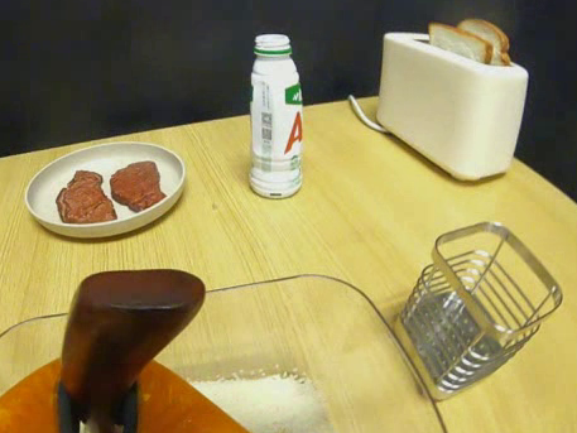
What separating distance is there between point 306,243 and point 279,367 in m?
0.162

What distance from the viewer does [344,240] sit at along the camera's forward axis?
42.5cm

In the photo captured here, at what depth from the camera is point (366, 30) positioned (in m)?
0.755

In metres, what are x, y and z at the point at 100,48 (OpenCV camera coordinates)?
(-0.298, -0.329, 0.582)

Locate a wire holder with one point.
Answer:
(476, 304)

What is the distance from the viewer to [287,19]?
67.8 cm

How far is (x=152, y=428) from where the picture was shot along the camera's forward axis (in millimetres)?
93

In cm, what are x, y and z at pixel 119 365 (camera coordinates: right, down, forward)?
(-3.7, 4.2, 8.7)

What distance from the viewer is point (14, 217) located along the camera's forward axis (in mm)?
428

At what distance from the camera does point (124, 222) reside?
399mm

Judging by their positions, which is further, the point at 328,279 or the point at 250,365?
the point at 328,279

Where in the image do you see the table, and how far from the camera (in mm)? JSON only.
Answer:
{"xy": [293, 248], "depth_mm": 413}

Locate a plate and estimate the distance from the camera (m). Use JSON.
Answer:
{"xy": [104, 191], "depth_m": 0.477}

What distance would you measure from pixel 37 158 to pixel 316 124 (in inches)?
18.91

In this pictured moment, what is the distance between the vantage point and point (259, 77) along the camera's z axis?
1.316 ft

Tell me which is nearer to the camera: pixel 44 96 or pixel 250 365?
pixel 250 365

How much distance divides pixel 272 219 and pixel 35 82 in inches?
19.86

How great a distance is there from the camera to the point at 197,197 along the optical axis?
48.5 cm

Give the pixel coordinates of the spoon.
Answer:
(123, 323)

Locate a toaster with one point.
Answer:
[451,102]

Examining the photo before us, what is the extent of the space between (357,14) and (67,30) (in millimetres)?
560

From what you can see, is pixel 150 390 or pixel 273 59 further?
pixel 273 59

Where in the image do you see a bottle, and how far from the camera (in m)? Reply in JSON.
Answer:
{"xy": [275, 119], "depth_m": 0.419}
